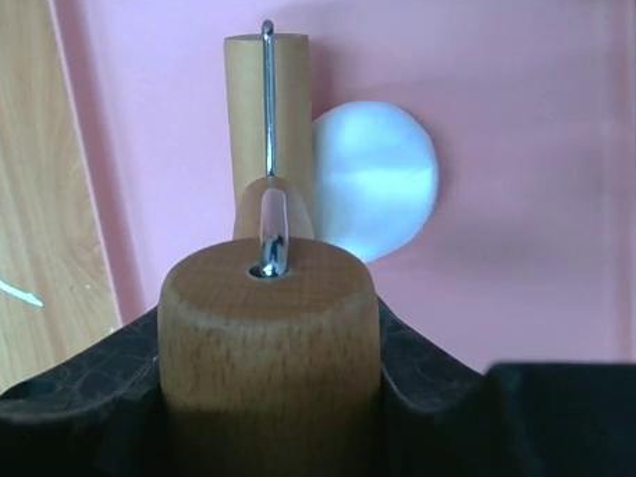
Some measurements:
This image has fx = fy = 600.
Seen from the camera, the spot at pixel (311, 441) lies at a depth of 3 inches.
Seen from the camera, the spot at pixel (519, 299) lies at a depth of 10 inches.
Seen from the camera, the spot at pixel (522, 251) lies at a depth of 10 inches.
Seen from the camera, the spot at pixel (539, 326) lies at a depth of 10 inches.
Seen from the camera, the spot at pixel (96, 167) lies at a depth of 11 inches.
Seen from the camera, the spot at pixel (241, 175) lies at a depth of 9 inches.
